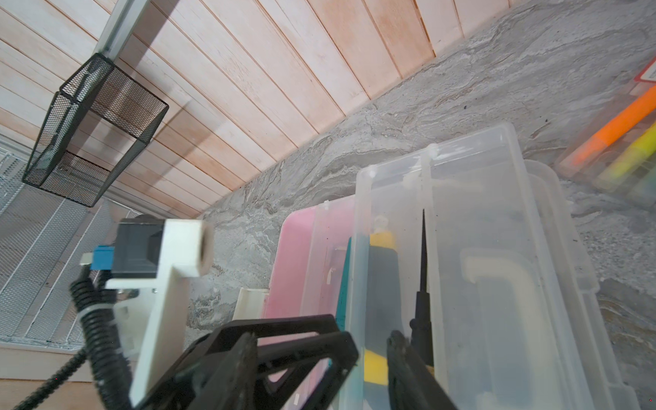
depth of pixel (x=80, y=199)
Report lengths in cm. 59.2 centimetres.
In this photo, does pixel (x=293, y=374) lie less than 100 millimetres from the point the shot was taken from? No.
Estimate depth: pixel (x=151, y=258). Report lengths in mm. 134 millimetres.
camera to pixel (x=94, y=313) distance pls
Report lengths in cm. 12.8 centimetres.
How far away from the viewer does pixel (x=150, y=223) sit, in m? 0.137 metres.
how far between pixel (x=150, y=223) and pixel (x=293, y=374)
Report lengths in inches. 4.9 inches.
